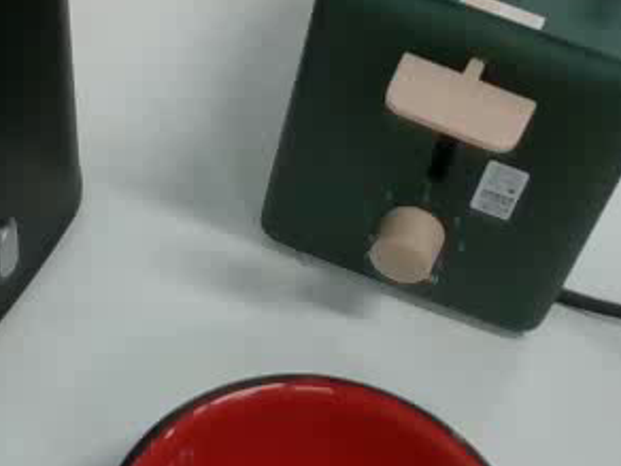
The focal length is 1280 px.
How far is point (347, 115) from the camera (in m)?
0.504
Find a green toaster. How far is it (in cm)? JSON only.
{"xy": [496, 20], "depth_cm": 44.9}
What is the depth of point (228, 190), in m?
0.611
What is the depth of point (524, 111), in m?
0.448
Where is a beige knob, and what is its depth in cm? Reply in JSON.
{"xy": [407, 247], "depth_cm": 52.3}
